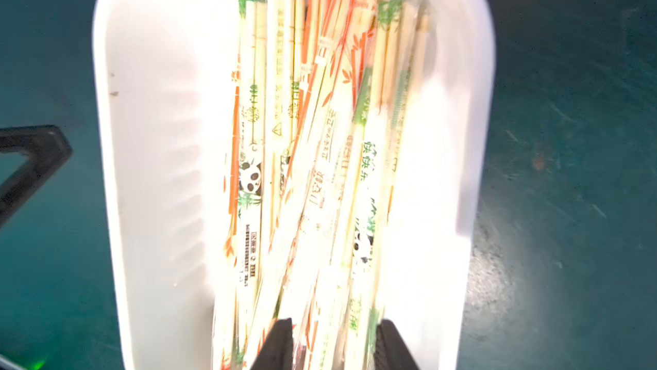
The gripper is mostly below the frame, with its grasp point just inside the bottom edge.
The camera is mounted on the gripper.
Operator: Does the shallow white plastic tray at (166, 21) appear on the left or right relative to the tool tip?
Robot: Left, I think.
Operator: Looking down the gripper's axis, how far ahead of the tips is the shallow white plastic tray at (166, 21)? Round it.
Robot: 12 cm from the fingertips.
Operator: How much up-down offset separates the shallow white plastic tray at (166, 21) from the TCP's approach line in the tool frame? Round it.
Robot: A correction of 6 cm up.
